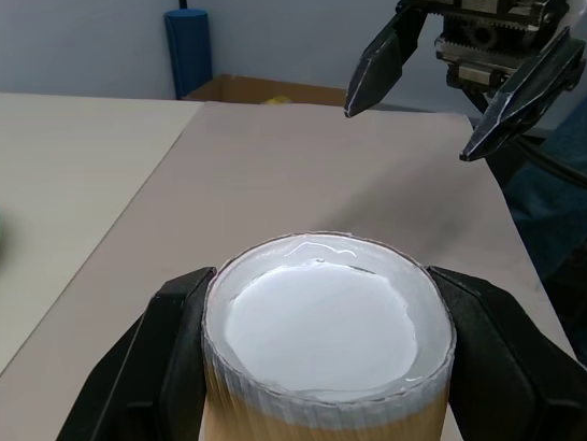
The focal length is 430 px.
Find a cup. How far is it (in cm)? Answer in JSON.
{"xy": [330, 333], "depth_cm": 8.2}
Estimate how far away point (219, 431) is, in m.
0.08
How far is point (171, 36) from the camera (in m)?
1.25
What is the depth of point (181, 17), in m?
1.20
